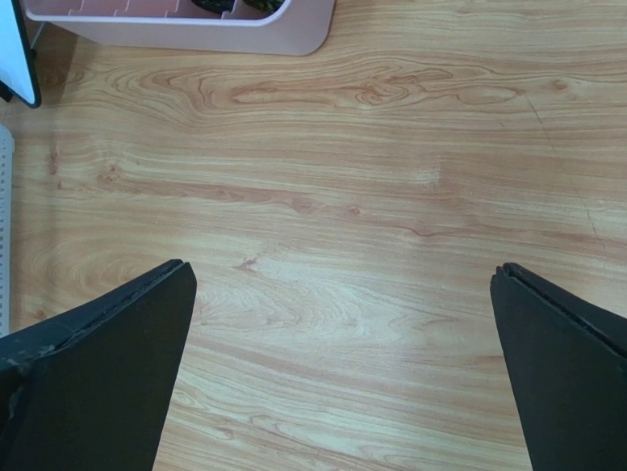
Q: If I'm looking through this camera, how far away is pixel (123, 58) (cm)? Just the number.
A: 56.1
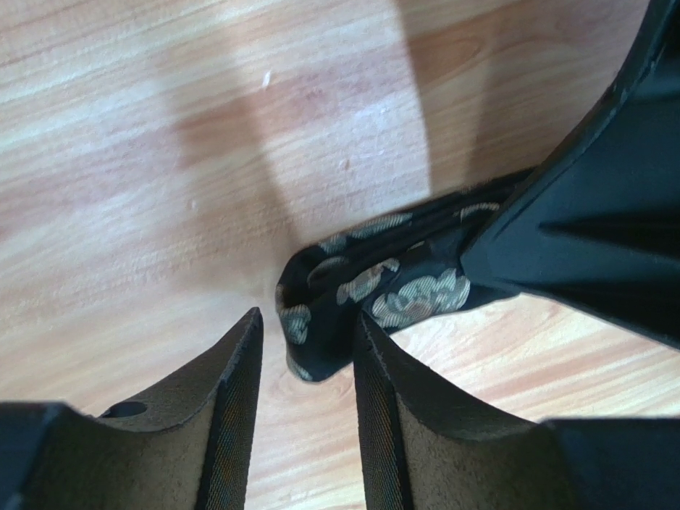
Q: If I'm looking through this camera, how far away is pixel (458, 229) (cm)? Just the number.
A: 15.0
